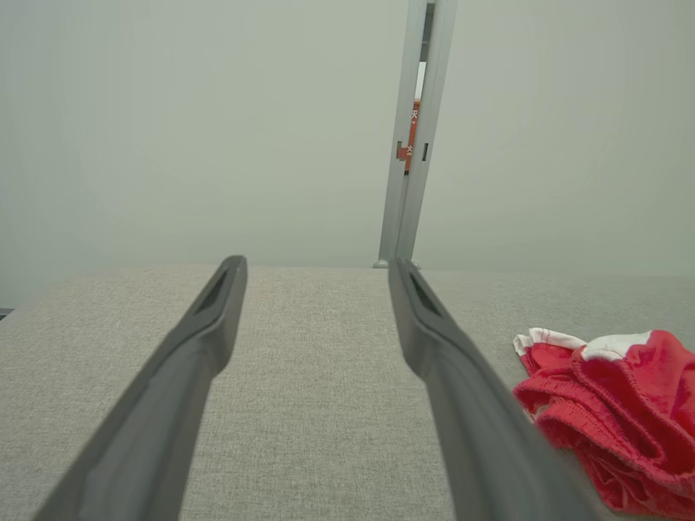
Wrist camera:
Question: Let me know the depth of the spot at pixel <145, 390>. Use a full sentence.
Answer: From where the picture was taken, the spot at pixel <145, 390> is about 6.0 centimeters away.

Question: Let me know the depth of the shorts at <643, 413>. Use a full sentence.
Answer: From where the picture was taken, the shorts at <643, 413> is about 23.0 centimeters away.

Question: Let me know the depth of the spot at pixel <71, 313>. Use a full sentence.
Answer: From where the picture was taken, the spot at pixel <71, 313> is about 34.8 centimeters away.

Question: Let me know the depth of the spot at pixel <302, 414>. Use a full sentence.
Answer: From where the picture was taken, the spot at pixel <302, 414> is about 26.3 centimeters away.

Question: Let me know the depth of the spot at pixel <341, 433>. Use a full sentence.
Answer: From where the picture was taken, the spot at pixel <341, 433> is about 25.2 centimeters away.

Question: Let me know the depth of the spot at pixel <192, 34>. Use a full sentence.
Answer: From where the picture was taken, the spot at pixel <192, 34> is about 57.8 centimeters away.

